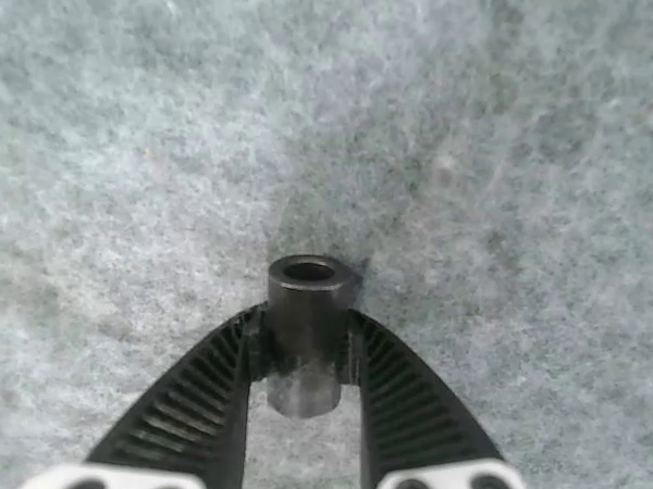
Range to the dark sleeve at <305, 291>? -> 10.2cm.
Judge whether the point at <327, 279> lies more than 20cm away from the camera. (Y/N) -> N.
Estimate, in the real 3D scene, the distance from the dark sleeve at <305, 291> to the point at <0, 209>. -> 7.7cm.
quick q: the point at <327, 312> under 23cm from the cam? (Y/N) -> Y.
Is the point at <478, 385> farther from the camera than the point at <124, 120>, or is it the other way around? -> The point at <478, 385>.
